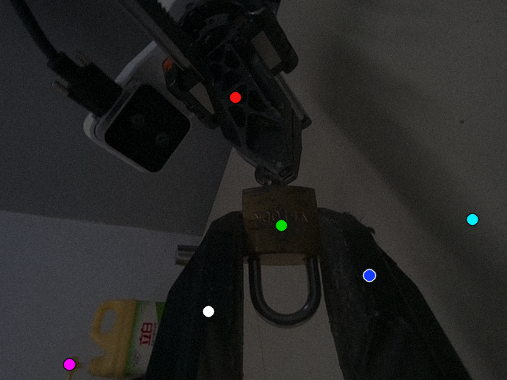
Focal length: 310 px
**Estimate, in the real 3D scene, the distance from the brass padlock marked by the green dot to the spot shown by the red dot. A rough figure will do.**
2 inches

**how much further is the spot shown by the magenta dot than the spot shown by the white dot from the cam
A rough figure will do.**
15 inches

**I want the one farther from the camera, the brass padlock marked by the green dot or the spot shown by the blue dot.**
the brass padlock marked by the green dot

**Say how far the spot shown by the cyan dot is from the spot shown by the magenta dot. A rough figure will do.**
21 inches

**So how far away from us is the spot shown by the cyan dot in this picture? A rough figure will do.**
5 inches

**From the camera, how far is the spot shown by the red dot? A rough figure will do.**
5 inches

